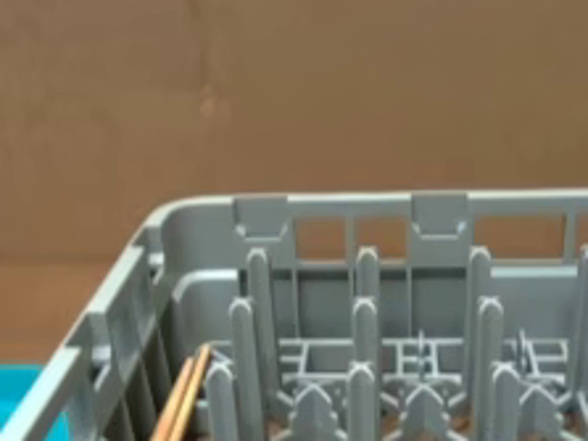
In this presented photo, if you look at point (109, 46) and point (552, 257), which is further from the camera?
point (109, 46)

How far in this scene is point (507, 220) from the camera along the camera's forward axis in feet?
1.531

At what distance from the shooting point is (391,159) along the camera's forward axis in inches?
23.30

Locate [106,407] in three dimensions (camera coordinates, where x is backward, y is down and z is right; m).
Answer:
(-0.345, 0.076, -0.076)

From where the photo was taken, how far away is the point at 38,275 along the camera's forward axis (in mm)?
634

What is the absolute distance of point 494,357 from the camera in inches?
15.99

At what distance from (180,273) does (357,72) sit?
7.81 inches

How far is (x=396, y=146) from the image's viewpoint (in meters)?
0.588

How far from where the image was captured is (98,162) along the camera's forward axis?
626mm

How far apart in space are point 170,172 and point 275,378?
0.235m

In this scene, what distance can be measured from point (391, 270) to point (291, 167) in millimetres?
168

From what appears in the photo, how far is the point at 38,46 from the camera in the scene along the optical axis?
1.972ft

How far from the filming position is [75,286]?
0.610 meters

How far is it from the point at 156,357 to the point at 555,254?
0.225 meters

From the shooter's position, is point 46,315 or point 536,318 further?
point 46,315

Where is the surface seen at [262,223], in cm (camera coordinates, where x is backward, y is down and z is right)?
(-45.8, 0.2, -1.6)

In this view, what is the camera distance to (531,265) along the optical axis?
44.9 cm

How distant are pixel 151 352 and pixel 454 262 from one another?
0.165 meters

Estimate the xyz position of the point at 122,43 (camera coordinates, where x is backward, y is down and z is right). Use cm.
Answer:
(-59.1, -11.8, -11.5)

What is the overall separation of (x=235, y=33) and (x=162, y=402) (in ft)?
0.876
